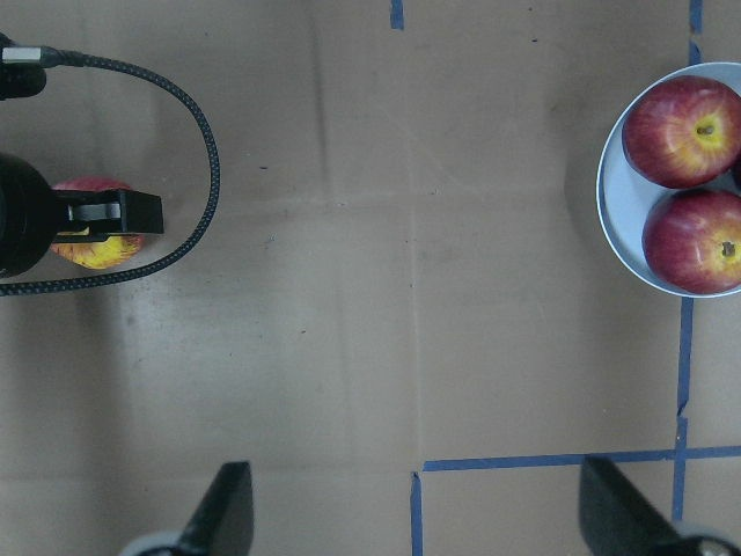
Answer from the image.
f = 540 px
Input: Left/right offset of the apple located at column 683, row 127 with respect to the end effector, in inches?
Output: Right: 7.8 in.
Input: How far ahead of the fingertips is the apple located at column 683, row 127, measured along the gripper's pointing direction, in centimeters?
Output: Around 22.4 cm.
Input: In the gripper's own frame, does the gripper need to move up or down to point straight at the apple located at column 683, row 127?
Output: Up.
